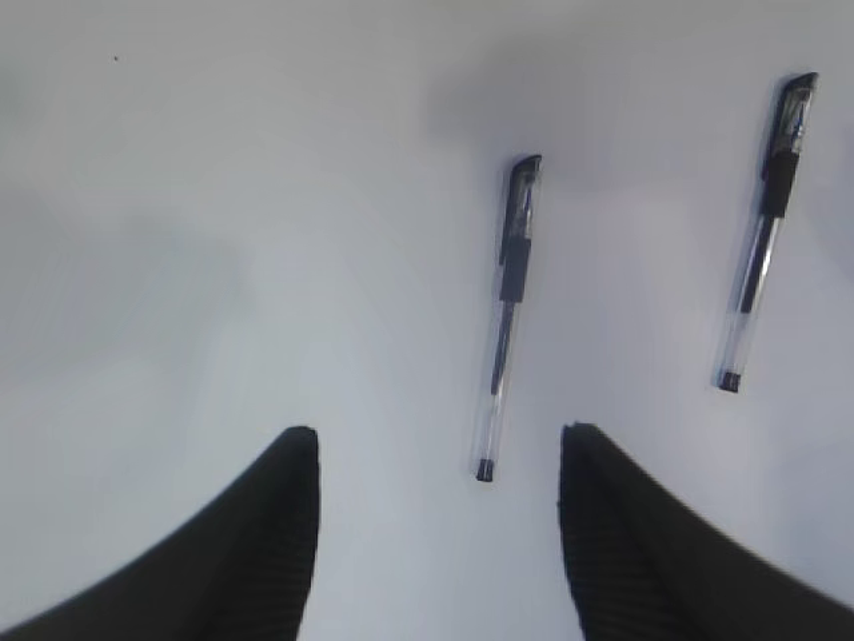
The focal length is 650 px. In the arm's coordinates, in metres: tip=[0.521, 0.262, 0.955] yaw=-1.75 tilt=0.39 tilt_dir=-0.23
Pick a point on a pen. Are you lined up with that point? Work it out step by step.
Pen: at (795, 96)
Spot straight below the gripper: (425, 374)
Offset right in the image ≈ 0.168 m
Offset up in the image ≈ 0.129 m
Image right, in the arm's axes = (cos(yaw), sin(yaw)) = (cos(-1.75), sin(-1.75)) = (-0.178, -0.984)
Image up, in the arm's axes = (-sin(yaw), cos(yaw)) = (0.984, -0.178)
Move = offset right × image right + offset up × image up = 0.168 × (-0.178, -0.984) + 0.129 × (0.984, -0.178) = (0.097, -0.188) m
Target = tip + move = (0.521, 0.262) + (0.097, -0.188) = (0.618, 0.074) m
Distance to move = √(0.097² + (-0.188)²) = 0.212 m
Lined up (within 0.02 m)? 0.212 ≥ 0.02, so no
